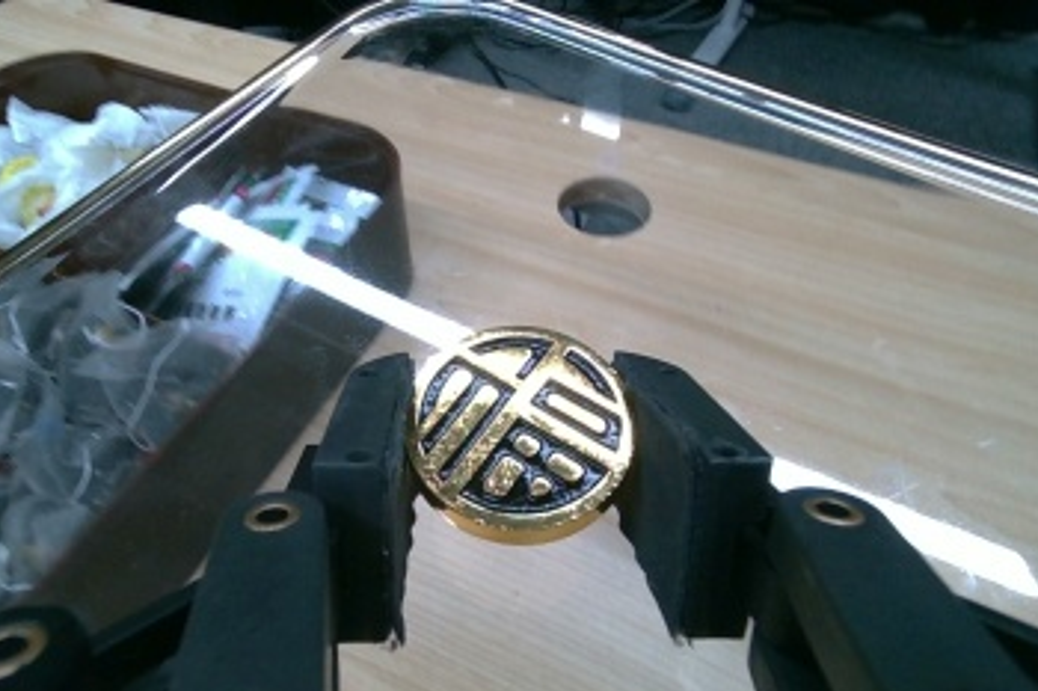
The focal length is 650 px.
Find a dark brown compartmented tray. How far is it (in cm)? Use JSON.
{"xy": [131, 559], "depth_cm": 20.1}
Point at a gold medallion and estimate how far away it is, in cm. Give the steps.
Location: (520, 419)
Endpoints: (520, 330), (520, 541)
Size in the image = 541 - 330 = 211 px
Physical size ≈ 3.0 cm
Depth = focal length × physical size / size in the image = 650 × 3.0 / 211 = 9.2 cm
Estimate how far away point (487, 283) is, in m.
0.320
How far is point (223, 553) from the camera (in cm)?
6.2
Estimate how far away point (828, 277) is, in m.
0.312
